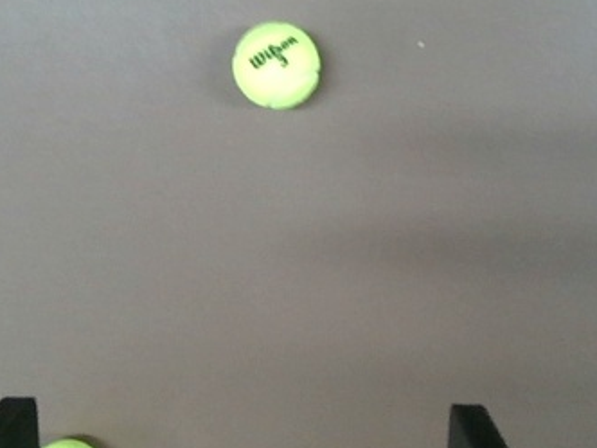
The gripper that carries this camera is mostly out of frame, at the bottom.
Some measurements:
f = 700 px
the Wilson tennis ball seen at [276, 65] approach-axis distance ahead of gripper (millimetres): 384
